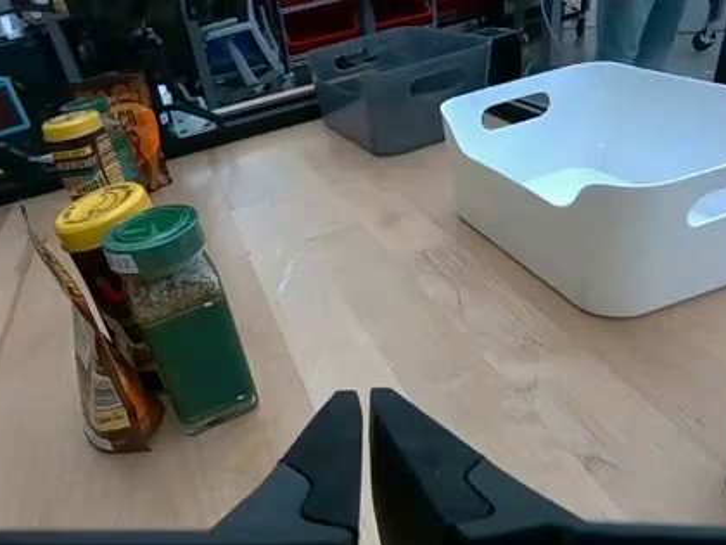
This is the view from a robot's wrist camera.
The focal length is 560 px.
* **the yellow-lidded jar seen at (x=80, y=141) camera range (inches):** 18
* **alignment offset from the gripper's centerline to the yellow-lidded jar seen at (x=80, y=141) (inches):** 8 left and 1 up
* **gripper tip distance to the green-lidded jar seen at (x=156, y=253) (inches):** 6
